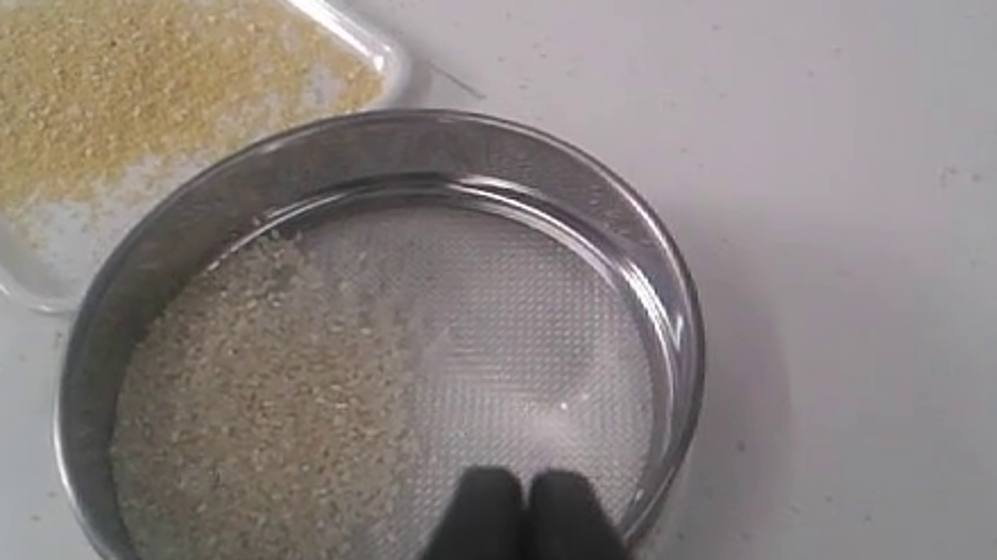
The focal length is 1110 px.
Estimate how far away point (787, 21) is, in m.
0.52
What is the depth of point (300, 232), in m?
0.45
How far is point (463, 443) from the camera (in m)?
0.39
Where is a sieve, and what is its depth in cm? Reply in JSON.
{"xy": [542, 284], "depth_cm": 43.2}
